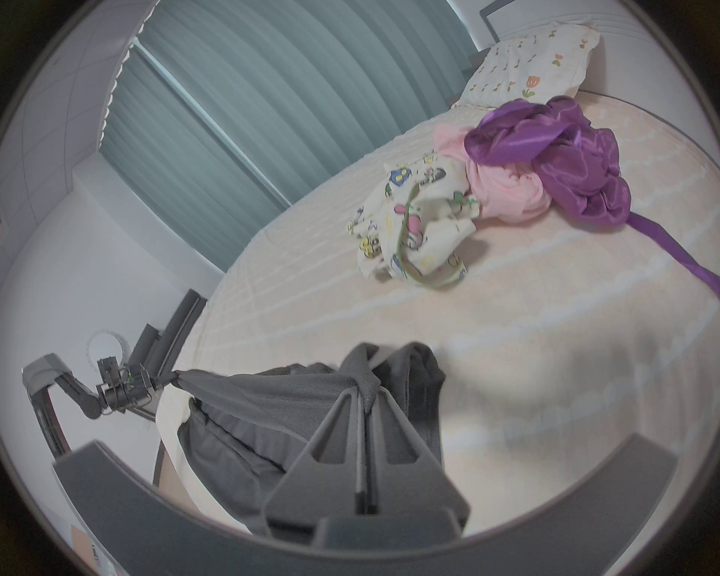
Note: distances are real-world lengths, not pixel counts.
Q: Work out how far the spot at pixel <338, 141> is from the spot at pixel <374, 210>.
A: A straight line from the spot at pixel <338, 141> to the spot at pixel <374, 210> would be 122.5 centimeters long.
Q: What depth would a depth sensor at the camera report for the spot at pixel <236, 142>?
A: From where the picture was taken, the spot at pixel <236, 142> is about 112.8 centimeters away.
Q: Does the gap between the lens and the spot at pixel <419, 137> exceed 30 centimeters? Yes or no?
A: yes
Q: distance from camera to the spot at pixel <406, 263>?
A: The distance from the camera to the spot at pixel <406, 263> is 18.2 centimeters.
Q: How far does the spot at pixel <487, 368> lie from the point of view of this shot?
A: The spot at pixel <487, 368> is at a depth of 13.1 centimeters.
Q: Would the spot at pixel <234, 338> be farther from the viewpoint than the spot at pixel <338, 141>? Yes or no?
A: no
